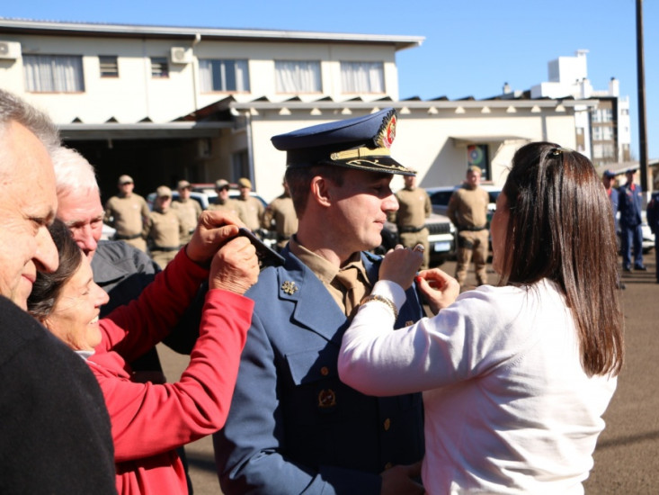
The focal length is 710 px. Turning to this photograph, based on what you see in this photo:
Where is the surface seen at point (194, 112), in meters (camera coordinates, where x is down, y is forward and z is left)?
(-5.40, 28.27, 5.38)

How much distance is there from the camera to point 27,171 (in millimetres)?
1240

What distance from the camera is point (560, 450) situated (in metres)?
1.71

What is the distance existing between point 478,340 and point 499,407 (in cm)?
18

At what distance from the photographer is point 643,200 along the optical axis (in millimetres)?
19552

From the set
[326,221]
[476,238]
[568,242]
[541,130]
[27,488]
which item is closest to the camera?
[27,488]

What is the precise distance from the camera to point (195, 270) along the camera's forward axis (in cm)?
226

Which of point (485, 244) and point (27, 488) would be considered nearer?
point (27, 488)

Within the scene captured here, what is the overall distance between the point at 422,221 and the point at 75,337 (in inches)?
460

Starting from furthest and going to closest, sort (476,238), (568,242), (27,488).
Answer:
(476,238), (568,242), (27,488)

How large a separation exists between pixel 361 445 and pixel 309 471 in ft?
0.69

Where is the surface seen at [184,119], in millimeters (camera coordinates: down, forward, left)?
(-4816, 26615, 5439)

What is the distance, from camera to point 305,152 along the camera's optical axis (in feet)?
7.56

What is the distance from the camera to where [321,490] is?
1.94 metres

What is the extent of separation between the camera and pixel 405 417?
225 centimetres

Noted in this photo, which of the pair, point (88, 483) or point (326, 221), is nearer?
point (88, 483)

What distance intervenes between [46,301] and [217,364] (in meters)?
0.49

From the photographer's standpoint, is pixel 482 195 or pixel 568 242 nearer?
pixel 568 242

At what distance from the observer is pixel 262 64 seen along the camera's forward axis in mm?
30599

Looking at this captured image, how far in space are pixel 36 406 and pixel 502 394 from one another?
1070 millimetres

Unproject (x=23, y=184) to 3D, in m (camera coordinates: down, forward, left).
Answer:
(-0.11, 1.23, 0.53)

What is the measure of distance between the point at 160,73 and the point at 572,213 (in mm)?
29841

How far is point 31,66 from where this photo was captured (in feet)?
92.0
